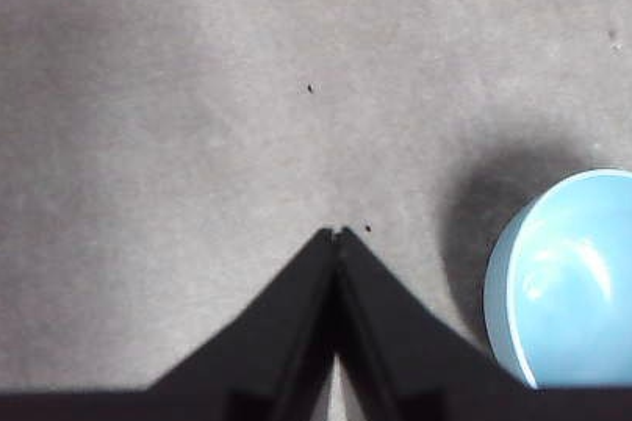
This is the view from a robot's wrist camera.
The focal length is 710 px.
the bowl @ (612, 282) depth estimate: 367 millimeters
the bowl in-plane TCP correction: 142 millimeters right, 142 millimeters down
